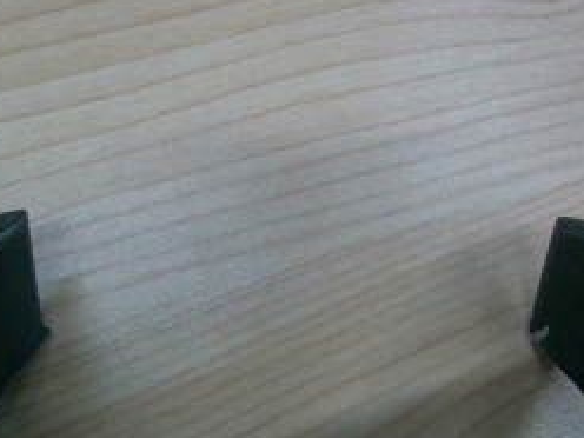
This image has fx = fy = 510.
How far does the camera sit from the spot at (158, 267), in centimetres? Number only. 12.4
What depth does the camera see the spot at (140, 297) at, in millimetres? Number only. 120
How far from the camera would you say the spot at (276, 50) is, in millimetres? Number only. 153
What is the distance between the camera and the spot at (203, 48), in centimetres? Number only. 15.0
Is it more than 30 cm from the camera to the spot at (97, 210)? No.
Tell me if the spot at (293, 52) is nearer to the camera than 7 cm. No.
